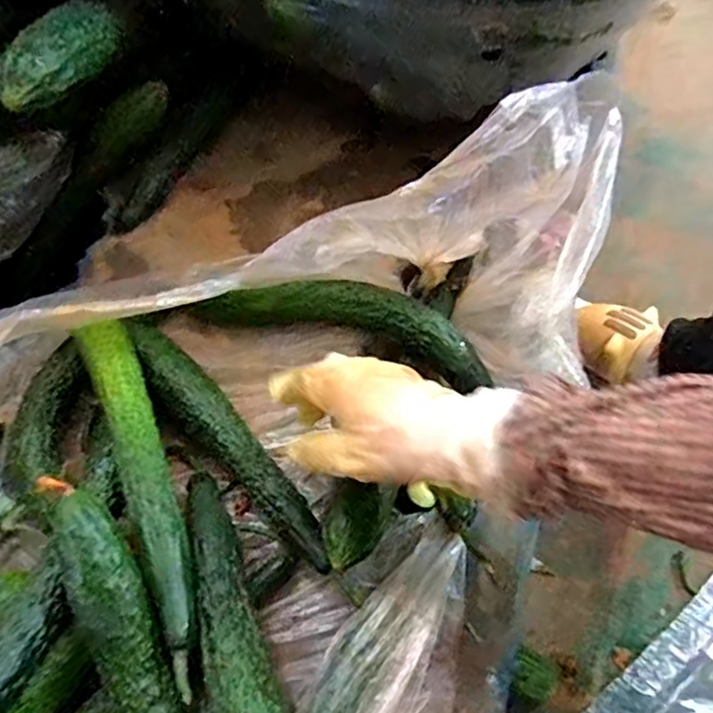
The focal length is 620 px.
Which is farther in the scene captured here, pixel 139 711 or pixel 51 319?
pixel 51 319

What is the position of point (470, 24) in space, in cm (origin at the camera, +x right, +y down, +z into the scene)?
(8.7, -25.5, 47.4)

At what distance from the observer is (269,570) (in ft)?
1.367

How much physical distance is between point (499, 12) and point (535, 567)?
17.98 inches

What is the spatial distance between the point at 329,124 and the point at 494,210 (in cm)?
22.9

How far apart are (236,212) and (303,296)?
148 mm

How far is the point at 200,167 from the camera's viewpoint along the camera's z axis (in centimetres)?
58.6

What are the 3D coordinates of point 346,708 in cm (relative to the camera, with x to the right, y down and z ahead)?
(-0.6, 19.6, 34.5)

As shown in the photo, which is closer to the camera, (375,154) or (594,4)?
(594,4)

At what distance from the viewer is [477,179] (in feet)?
1.331

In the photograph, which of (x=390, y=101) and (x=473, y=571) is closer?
(x=473, y=571)

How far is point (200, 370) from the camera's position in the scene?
466 mm

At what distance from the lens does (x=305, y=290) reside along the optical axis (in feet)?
1.590

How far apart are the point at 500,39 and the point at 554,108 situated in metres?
0.092

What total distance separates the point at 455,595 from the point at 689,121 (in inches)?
28.14

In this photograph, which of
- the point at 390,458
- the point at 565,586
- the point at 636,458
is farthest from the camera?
the point at 565,586

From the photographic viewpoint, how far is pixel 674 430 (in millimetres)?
286

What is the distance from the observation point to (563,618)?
1.739ft

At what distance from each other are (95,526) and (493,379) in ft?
0.961

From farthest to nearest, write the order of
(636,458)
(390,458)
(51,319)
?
(51,319), (390,458), (636,458)

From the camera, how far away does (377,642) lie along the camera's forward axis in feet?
1.172

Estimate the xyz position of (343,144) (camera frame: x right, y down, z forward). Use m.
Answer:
(-0.012, -0.201, 0.587)

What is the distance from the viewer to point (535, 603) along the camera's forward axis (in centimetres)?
53.6
